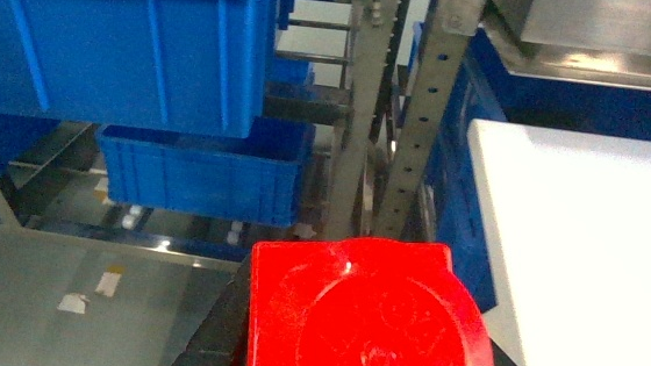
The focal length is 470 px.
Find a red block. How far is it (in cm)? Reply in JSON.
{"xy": [366, 343], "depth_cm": 6.4}
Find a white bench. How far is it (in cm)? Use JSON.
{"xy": [571, 238], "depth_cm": 39.3}
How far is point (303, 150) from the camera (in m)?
0.96
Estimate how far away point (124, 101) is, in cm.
49.7
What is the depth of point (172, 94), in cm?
48.6
